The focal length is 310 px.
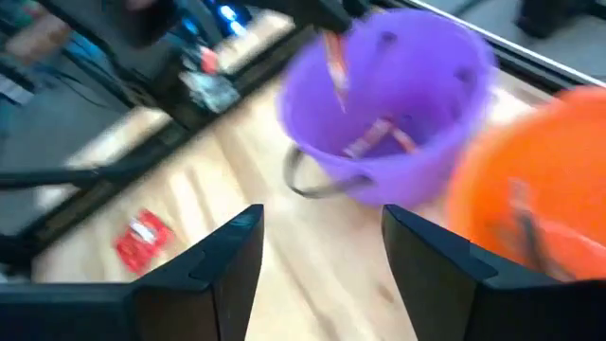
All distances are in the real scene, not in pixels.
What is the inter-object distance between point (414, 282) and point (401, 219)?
0.059ft

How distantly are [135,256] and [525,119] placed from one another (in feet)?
1.564

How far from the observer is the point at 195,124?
50.9cm

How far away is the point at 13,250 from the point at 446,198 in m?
0.644

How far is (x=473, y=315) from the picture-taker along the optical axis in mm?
61

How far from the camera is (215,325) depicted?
60 mm

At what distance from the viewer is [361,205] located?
35.6cm

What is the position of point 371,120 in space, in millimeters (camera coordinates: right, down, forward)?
(89, -61, 392)

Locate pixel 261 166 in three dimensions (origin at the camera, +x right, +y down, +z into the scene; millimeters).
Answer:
(-56, -3, 441)

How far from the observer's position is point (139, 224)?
0.467 metres

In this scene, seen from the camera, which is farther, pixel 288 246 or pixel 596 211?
pixel 288 246

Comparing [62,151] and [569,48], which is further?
[62,151]

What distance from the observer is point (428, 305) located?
0.254ft

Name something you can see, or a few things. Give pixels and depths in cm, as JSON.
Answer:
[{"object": "orange bucket", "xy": [539, 188], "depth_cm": 24.2}, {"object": "purple bucket", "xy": [388, 95], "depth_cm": 37.1}]

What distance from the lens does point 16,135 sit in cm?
258.4

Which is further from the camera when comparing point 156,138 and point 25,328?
point 156,138

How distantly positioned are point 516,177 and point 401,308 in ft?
0.507

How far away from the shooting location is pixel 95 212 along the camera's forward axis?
524 mm
